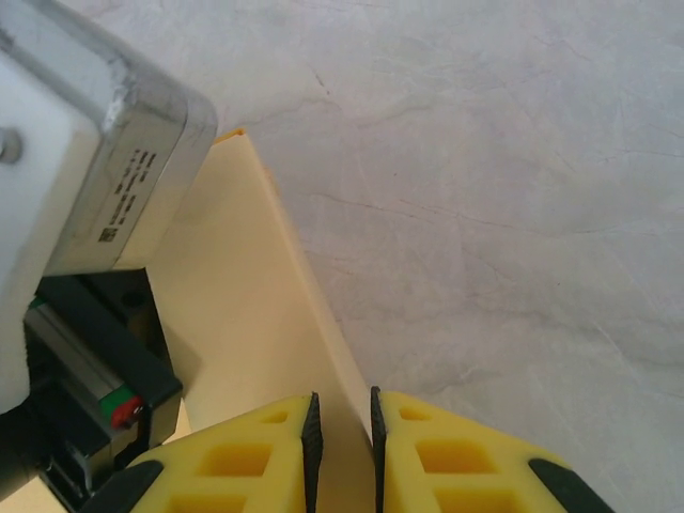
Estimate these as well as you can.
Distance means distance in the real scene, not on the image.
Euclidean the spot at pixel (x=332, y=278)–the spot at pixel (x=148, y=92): 5.8 in
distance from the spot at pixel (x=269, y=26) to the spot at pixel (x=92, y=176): 9.5 in
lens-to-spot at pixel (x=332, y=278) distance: 8.3 in
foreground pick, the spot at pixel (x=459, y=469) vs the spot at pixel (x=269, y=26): the spot at pixel (x=459, y=469)
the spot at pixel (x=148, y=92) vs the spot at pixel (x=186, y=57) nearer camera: the spot at pixel (x=148, y=92)
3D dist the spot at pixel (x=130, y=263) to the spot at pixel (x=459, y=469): 3.3 in
